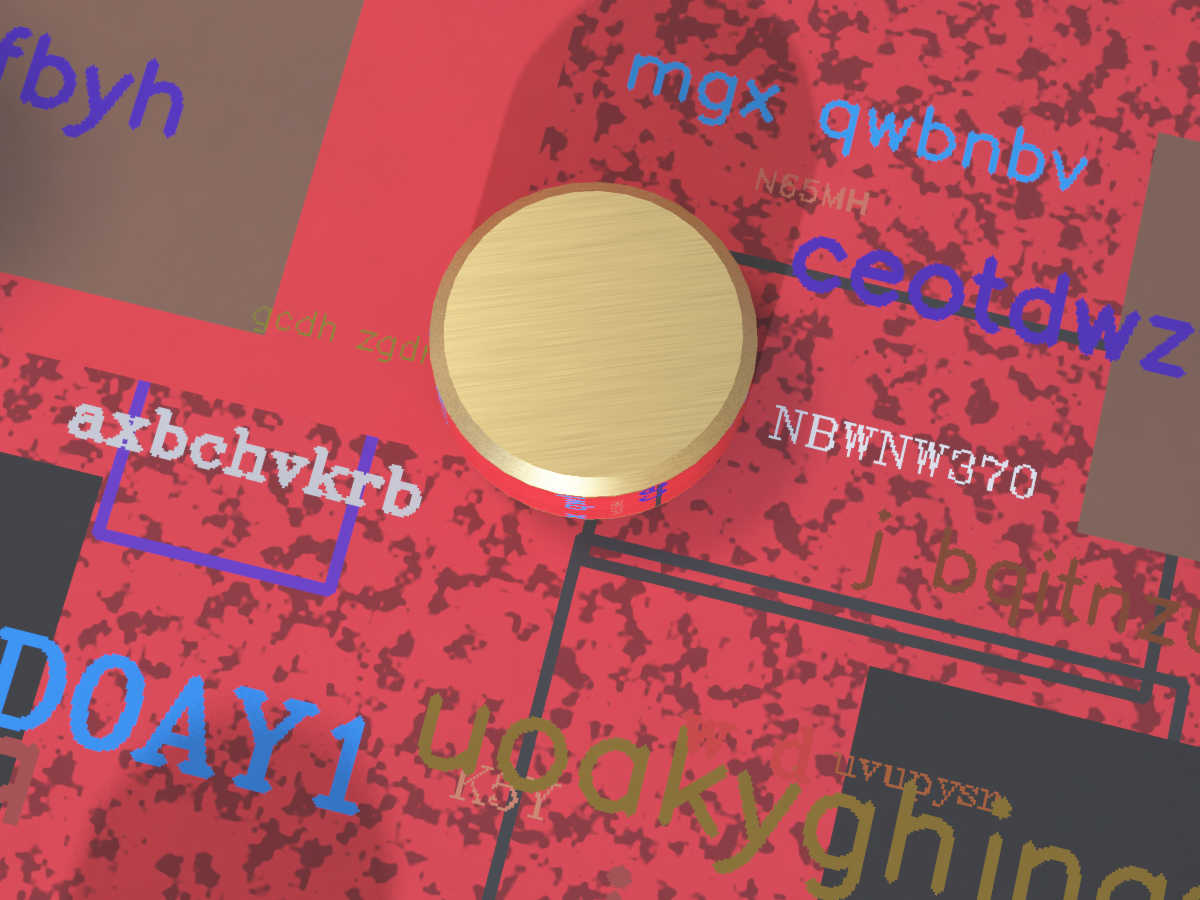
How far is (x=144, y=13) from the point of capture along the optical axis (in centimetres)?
66.6

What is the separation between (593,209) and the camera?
61.4 cm

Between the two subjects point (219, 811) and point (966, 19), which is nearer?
point (219, 811)

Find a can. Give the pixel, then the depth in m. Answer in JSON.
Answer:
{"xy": [593, 349], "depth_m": 0.605}

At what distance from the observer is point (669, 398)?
602 mm

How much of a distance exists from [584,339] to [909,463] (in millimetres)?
97

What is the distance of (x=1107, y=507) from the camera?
63.1 centimetres

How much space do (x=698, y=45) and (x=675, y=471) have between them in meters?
0.135

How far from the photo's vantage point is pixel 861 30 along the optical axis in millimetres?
664

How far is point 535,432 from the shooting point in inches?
23.61

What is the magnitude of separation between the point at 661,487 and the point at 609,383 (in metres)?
0.030

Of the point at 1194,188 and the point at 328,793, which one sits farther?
the point at 1194,188

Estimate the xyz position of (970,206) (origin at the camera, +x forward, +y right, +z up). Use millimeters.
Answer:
(652, 102, 67)

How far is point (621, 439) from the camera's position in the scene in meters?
0.599

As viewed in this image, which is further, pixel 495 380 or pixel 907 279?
pixel 907 279

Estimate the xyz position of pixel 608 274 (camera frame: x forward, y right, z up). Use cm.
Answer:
(61.0, 0.2, 4.5)

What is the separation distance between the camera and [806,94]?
25.97 inches

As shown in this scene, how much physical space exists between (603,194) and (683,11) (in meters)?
0.080
